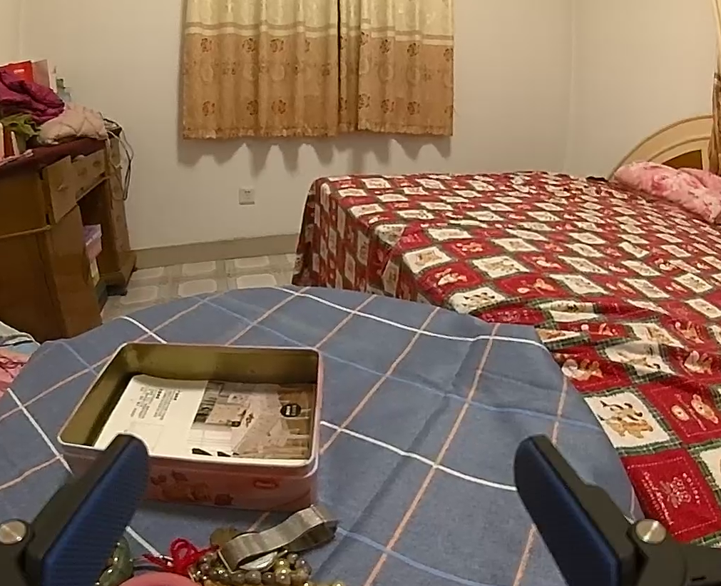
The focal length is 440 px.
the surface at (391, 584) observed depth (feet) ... 0.7
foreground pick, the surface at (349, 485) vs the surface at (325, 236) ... surface at (349, 485)
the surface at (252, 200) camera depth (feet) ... 7.6
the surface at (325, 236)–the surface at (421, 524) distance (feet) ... 4.0
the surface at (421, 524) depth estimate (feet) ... 0.9
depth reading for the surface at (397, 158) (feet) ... 8.1
